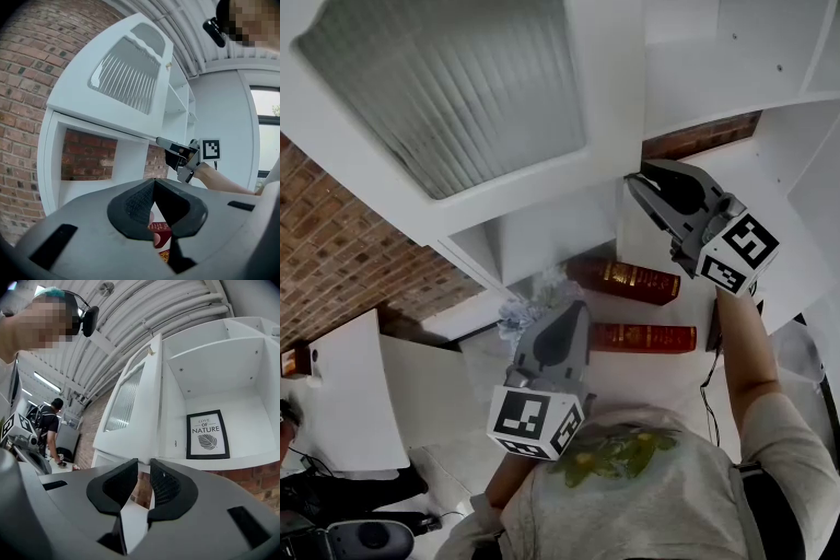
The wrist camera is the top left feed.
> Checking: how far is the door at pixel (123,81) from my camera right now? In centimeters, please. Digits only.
20.1
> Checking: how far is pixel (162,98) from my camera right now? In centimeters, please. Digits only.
29.2
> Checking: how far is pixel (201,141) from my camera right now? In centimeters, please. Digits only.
17.8
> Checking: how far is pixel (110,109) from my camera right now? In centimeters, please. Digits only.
18.5
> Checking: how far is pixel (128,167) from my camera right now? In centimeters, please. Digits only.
34.7
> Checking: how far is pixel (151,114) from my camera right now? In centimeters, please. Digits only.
26.2
